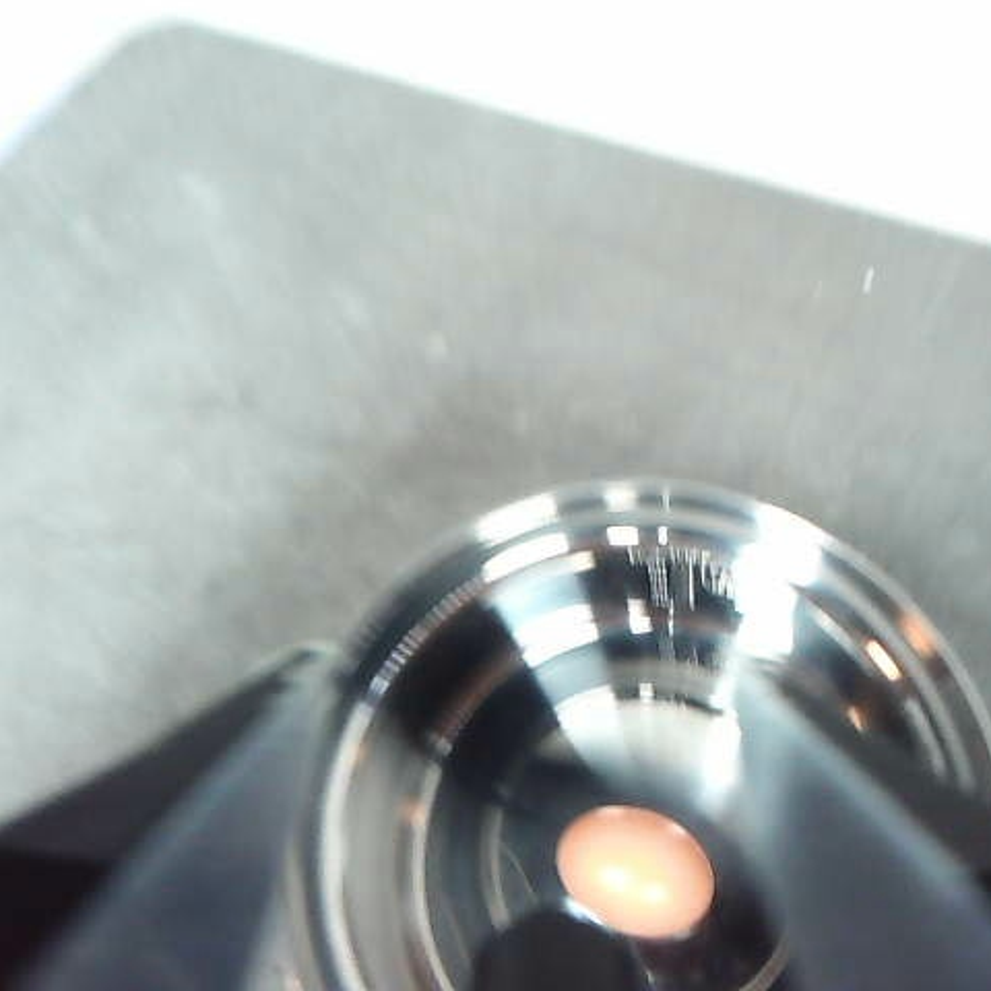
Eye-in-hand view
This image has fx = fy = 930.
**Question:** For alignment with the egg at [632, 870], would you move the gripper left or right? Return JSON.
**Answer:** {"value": "right"}

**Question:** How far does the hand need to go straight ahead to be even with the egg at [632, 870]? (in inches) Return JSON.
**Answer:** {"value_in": 7.4}

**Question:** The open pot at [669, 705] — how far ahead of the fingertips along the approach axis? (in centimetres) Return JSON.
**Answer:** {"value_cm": 24.4}

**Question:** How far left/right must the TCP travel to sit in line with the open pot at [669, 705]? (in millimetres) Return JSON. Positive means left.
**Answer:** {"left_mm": -59}

